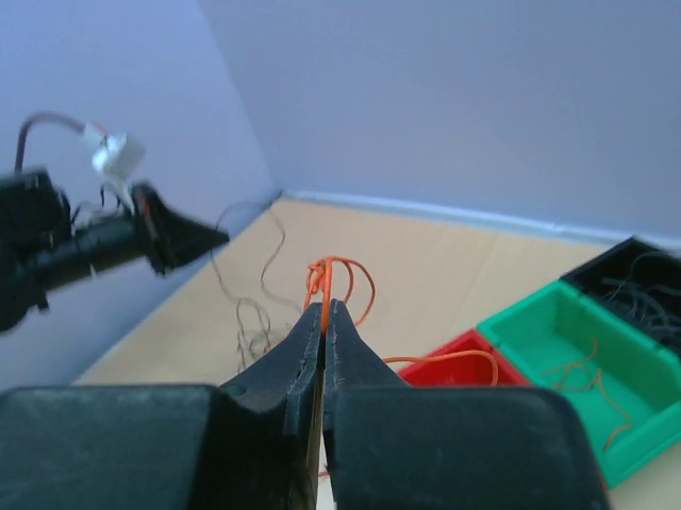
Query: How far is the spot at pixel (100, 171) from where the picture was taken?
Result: 401 millimeters
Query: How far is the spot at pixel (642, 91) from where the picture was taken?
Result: 500 millimeters
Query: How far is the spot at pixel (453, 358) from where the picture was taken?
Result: 462 millimeters
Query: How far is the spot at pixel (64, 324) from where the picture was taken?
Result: 690 millimeters
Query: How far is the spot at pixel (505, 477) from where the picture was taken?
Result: 30 millimeters
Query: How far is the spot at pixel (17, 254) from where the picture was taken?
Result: 390 millimeters
